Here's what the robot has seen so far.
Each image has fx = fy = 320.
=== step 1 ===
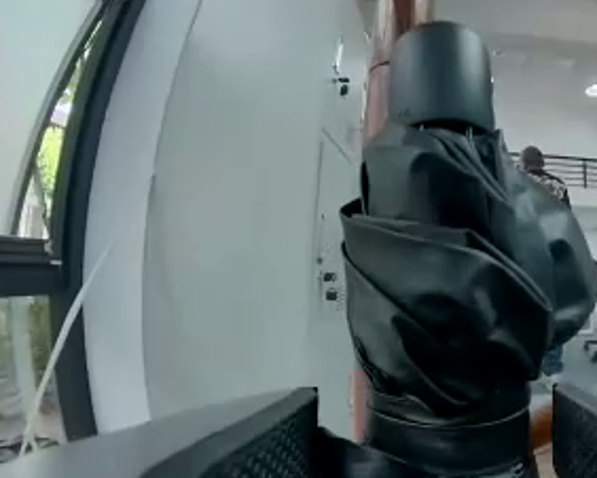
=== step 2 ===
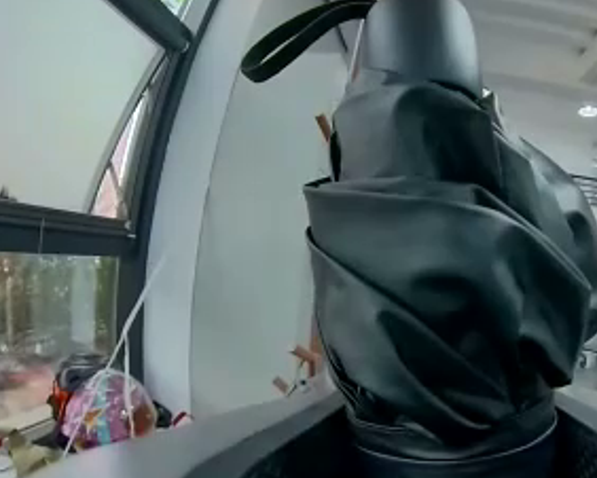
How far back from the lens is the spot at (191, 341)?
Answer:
Around 1230mm
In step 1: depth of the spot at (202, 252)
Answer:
Around 727mm
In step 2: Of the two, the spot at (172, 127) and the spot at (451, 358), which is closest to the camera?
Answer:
The spot at (451, 358)
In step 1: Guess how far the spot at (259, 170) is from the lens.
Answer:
Around 683mm
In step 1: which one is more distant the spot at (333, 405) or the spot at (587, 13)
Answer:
The spot at (587, 13)
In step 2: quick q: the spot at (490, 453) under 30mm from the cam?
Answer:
No
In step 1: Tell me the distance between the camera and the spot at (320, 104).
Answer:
Around 641mm
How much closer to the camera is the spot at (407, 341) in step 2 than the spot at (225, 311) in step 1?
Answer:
622mm
